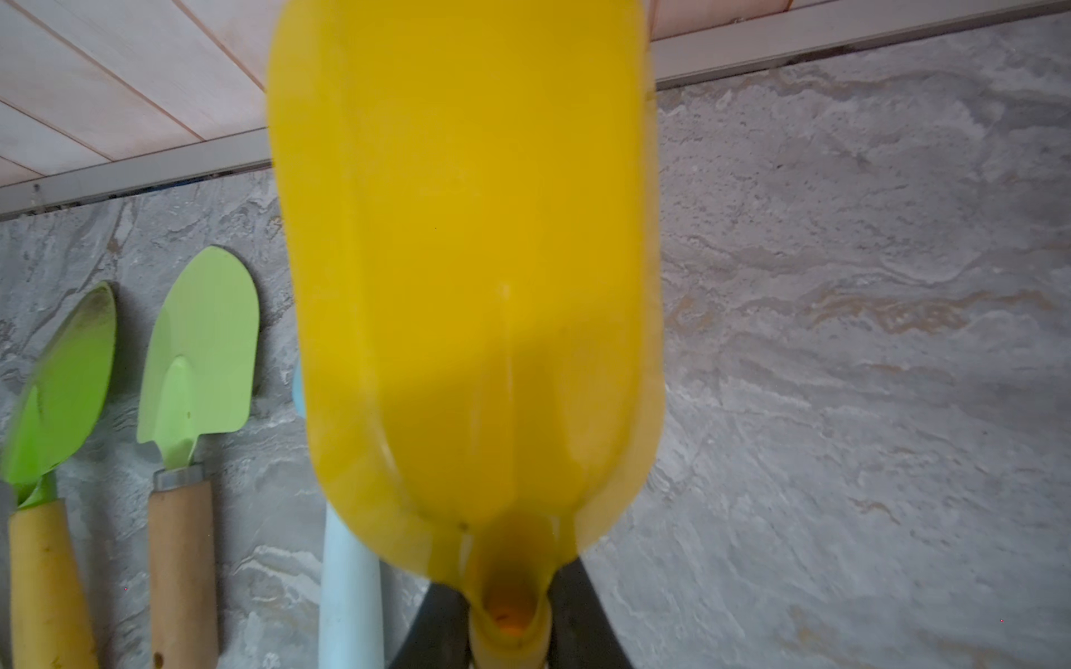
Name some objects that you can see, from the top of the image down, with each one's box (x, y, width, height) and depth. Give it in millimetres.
green garden trowel: [137, 246, 122, 423], 180 mm
light blue handled tool: [292, 361, 92, 308], 142 mm

